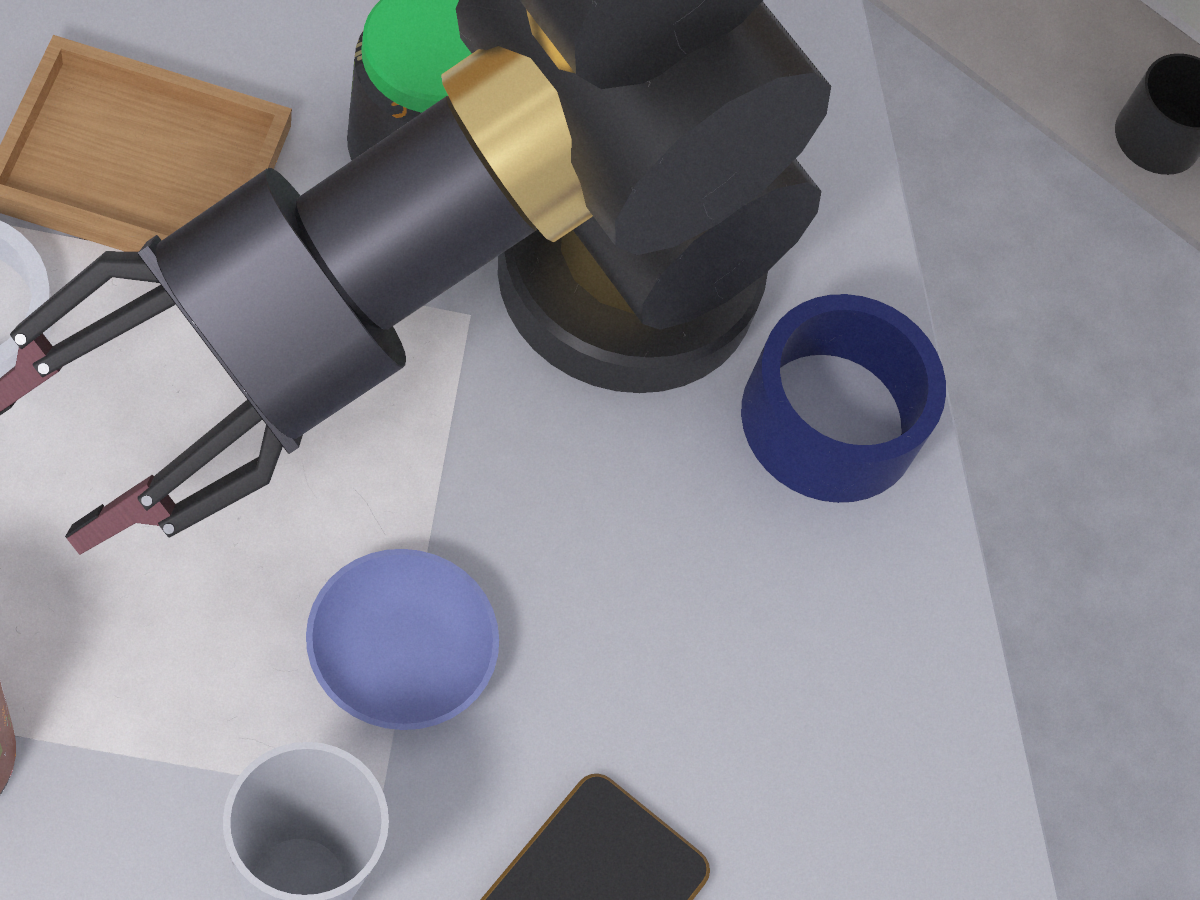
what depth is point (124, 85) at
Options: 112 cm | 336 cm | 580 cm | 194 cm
112 cm
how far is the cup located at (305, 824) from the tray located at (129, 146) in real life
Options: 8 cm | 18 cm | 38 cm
38 cm
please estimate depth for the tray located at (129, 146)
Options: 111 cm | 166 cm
111 cm
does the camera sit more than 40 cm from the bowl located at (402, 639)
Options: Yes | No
Yes
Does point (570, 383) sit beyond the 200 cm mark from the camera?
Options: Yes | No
No
